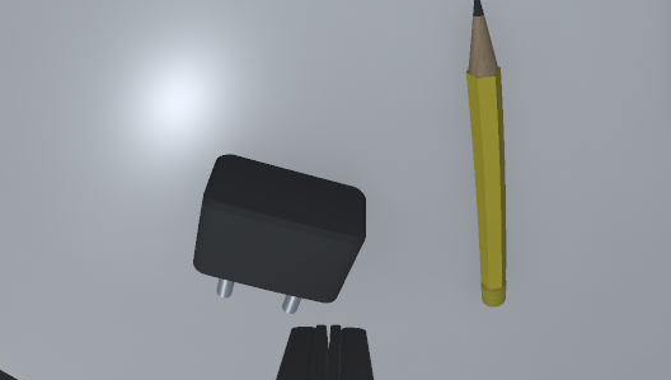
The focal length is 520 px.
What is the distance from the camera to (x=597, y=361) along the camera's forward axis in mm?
183

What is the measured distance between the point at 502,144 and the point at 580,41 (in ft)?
0.095

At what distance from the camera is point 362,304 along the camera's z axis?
15.9 cm

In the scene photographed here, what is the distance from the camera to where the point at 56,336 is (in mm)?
189

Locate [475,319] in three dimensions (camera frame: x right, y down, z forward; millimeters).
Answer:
(45, 43, 163)

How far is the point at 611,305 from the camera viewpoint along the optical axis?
15.9 cm

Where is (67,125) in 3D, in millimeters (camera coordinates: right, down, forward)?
(-69, -15, 121)

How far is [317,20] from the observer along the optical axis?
10.1 cm

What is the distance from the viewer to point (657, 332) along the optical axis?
0.171 m

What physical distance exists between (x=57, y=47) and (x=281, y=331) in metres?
0.112

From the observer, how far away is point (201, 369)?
0.193m

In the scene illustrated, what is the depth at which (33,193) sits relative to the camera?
13.8cm

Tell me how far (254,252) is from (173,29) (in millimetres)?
52
